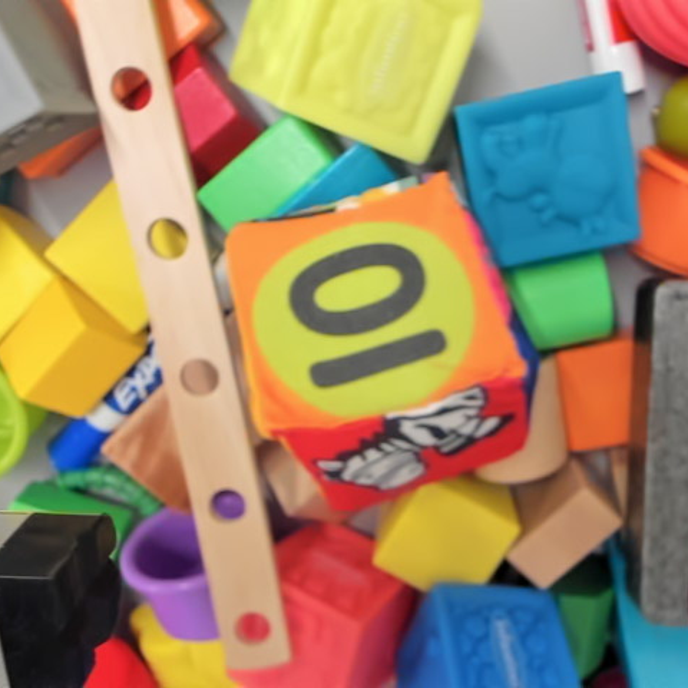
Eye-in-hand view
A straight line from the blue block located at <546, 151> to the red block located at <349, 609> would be 183 mm long.
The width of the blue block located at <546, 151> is 56 mm.
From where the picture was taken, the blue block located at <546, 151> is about 242 mm away.
